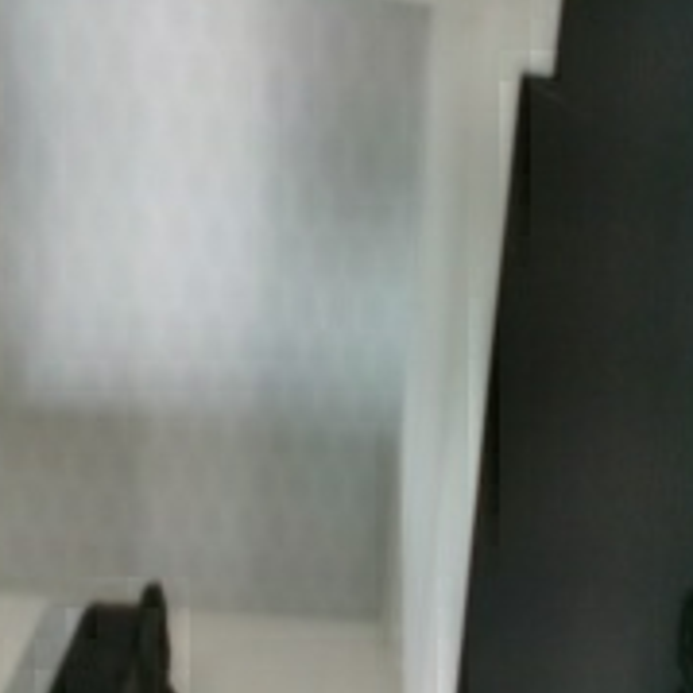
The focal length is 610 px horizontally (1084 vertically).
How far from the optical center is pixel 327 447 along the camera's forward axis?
0.12 meters

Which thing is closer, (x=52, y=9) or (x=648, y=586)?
(x=52, y=9)

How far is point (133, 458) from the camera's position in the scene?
124 mm

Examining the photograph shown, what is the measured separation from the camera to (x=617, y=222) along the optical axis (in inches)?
4.70

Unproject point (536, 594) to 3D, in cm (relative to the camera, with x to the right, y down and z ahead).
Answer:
(4.2, 3.1, 13.5)

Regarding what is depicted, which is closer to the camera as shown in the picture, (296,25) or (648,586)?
(296,25)

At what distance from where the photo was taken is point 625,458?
130 mm

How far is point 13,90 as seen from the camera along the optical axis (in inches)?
4.34

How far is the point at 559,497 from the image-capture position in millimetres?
131

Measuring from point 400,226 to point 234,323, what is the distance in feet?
0.11

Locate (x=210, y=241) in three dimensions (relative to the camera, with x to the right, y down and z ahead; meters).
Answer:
(-0.025, -0.011, 0.116)

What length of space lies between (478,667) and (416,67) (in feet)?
0.25

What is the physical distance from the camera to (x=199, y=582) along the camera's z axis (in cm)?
13.0

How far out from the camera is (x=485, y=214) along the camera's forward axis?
0.07m

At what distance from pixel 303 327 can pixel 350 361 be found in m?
0.01

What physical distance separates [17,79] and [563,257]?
0.10 metres

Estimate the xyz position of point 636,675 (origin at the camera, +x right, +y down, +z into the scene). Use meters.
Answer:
(0.068, 0.043, 0.141)

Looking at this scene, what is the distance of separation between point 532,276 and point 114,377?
0.08 meters

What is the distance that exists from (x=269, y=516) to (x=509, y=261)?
57 millimetres

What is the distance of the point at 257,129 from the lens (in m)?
0.11
